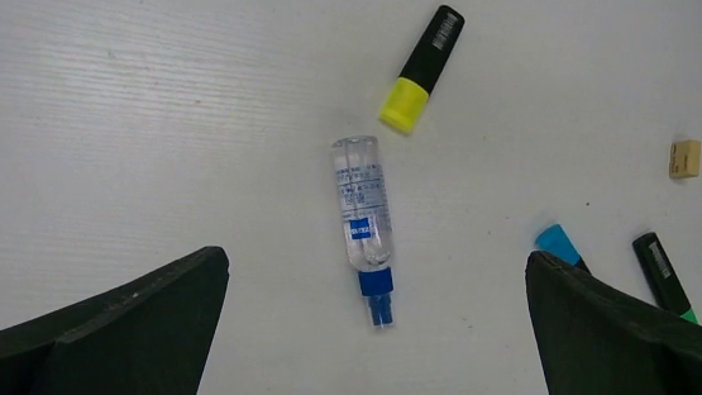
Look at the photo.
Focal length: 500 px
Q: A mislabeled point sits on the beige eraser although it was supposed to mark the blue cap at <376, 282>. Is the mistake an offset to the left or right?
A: right
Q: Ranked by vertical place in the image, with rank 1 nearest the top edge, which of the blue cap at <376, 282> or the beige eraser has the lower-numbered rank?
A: the beige eraser
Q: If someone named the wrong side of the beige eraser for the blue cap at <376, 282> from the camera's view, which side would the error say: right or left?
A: right
